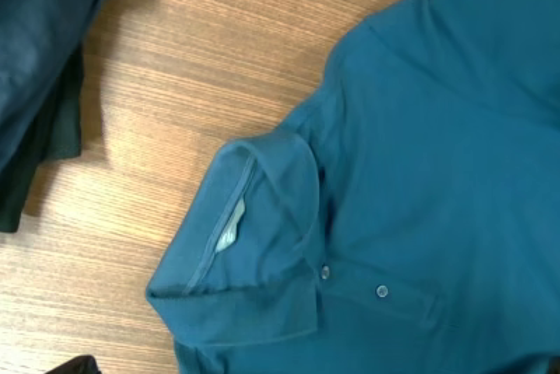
the collar span across - 5.0 in
depth of the collar - 15.2 in
the blue fabric at pixel (518, 250) distance from lens - 18.1 in
